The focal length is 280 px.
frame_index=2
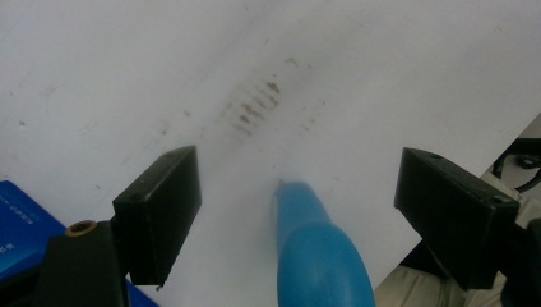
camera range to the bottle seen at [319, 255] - 14.7 cm
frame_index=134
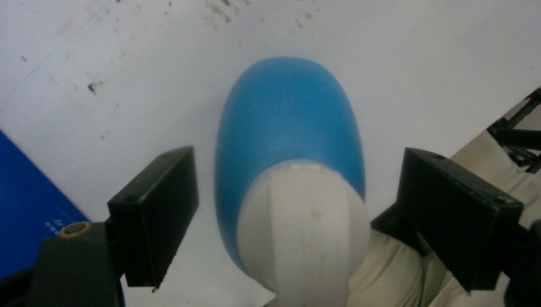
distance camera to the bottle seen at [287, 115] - 8.4 cm
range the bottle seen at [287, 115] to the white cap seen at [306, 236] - 3.8 cm
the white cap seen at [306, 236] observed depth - 5.9 cm
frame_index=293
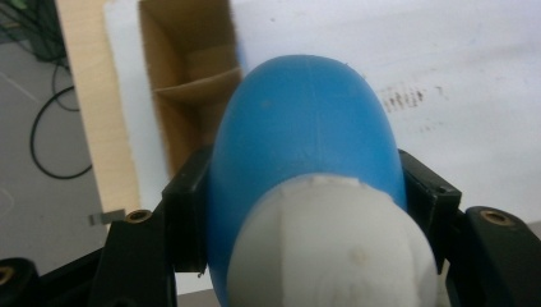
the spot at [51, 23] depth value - 107.6 cm
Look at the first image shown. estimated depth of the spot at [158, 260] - 7.4 cm
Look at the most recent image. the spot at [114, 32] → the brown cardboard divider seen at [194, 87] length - 27.9 cm
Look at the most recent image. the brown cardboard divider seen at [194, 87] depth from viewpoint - 30.4 cm
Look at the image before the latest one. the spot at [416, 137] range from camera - 25.6 cm
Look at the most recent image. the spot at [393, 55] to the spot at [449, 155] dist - 18.4 cm
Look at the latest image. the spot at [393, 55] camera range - 44.5 cm
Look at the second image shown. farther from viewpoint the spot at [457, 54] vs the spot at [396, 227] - the spot at [396, 227]
